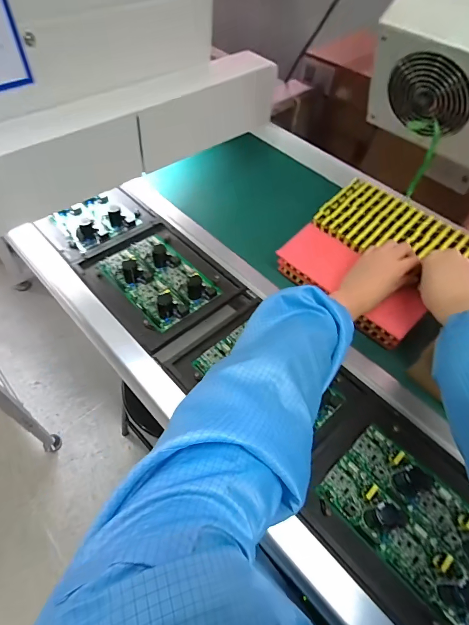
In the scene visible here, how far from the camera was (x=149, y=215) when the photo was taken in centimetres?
80.0

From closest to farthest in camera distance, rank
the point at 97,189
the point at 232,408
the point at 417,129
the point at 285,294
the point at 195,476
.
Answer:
the point at 195,476 → the point at 232,408 → the point at 285,294 → the point at 417,129 → the point at 97,189

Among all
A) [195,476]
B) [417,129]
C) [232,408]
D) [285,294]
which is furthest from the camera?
[417,129]

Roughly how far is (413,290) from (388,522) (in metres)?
0.35

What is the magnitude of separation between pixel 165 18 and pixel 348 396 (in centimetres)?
71.8

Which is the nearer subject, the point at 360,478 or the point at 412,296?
the point at 360,478

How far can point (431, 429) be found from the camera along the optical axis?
0.53 m

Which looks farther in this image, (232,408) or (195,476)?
(232,408)

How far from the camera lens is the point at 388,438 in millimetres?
530

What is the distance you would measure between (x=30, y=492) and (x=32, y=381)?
41.3 centimetres

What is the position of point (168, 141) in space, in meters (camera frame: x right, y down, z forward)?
(-0.133, -0.338, 0.706)

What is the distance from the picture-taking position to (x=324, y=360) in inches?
15.82

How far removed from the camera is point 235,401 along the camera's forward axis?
0.890 feet

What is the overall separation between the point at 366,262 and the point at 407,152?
0.25 m

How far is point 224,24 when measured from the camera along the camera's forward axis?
67.91 inches

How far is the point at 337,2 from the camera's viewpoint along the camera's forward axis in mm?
828

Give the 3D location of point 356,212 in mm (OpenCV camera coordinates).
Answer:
(226, -183, 672)

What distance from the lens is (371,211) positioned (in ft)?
2.23

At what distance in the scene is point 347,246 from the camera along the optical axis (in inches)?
25.71

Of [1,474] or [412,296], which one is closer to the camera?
[412,296]

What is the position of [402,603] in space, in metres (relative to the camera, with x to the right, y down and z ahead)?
(0.203, 0.353, 0.401)

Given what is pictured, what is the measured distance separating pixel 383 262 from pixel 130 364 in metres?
0.45

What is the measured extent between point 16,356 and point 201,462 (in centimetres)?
138.4
